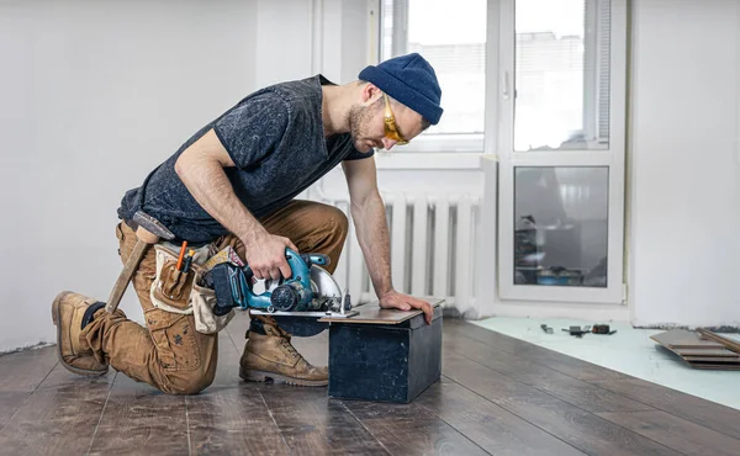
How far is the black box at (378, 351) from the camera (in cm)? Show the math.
Opposite edges: (328, 351), (441, 351)
Actual size: about 29.8 cm
Apparent size = 441 - 328 = 113 px
Focal length: about 740 px
Depth = focal length * actual size / apparent size = 740 * 29.8 / 113 = 195.2 cm
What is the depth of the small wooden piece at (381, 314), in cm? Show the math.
Opposite edges: (319, 320), (441, 308)
Actual size: about 31.7 cm
Apparent size = sqrt((441 - 319)^2 + (320 - 308)^2) = 123 px
Depth = focal length * actual size / apparent size = 740 * 31.7 / 123 = 190.7 cm
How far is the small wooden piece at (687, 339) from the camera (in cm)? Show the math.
Opposite edges: (650, 337), (724, 346)
Actual size: about 29.9 cm
Apparent size = sqrt((724 - 650)^2 + (346 - 337)^2) = 75 px
Depth = focal length * actual size / apparent size = 740 * 29.9 / 75 = 295.0 cm
